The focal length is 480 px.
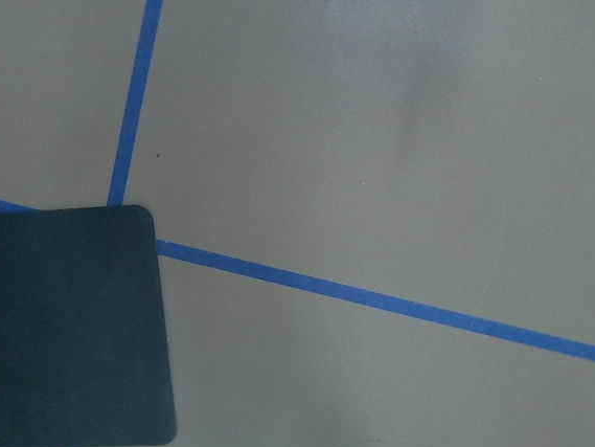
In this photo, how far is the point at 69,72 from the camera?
294 mm

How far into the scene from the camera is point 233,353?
319 mm

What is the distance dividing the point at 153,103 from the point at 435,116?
173 mm

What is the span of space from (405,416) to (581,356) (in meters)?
0.121

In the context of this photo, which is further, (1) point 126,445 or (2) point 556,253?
(1) point 126,445

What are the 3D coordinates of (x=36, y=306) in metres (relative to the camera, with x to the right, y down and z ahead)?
(-0.172, 0.054, 0.314)

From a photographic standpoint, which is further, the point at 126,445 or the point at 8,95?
the point at 126,445

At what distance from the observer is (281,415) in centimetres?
32.5

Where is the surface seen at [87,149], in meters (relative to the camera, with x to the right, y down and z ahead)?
(-0.132, -0.047, 0.300)

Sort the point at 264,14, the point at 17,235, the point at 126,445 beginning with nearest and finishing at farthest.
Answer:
1. the point at 264,14
2. the point at 17,235
3. the point at 126,445

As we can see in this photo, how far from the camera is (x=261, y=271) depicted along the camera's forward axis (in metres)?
0.310

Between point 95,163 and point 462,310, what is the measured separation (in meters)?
0.252

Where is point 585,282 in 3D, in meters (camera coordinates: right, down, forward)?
(0.183, 0.037, 0.309)

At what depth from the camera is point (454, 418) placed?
1.062 ft

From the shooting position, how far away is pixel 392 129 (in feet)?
0.972

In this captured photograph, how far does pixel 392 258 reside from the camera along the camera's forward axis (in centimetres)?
30.8

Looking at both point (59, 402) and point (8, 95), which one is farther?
point (59, 402)

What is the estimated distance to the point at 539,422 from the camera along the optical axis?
1.061 feet

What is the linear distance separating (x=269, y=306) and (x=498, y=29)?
21.9 cm

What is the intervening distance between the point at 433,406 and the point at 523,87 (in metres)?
0.211

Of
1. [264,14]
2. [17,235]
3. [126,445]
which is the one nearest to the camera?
[264,14]

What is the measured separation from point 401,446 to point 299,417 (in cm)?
7.2

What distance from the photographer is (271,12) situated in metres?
0.287
